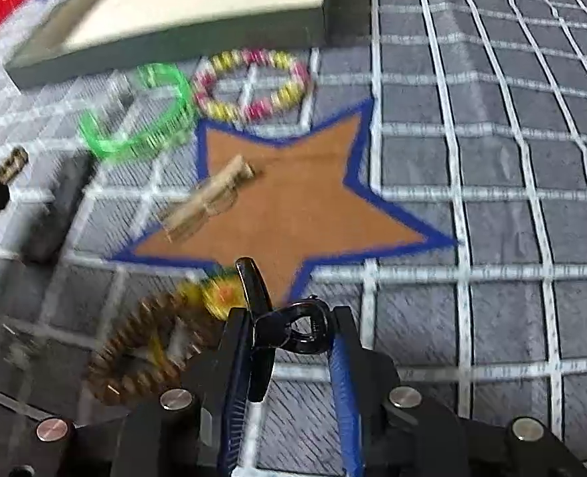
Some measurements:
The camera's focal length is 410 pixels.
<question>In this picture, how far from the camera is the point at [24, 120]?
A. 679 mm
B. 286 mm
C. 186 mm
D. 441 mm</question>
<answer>B. 286 mm</answer>
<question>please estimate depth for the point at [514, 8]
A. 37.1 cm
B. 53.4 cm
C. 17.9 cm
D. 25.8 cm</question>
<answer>D. 25.8 cm</answer>
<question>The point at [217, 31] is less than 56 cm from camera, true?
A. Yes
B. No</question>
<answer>A. Yes</answer>
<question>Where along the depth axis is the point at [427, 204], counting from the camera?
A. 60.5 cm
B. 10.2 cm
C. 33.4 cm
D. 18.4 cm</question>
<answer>D. 18.4 cm</answer>
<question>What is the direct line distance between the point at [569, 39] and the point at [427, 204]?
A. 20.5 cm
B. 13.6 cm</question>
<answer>A. 20.5 cm</answer>
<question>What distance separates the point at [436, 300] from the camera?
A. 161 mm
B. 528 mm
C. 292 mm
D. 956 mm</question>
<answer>A. 161 mm</answer>
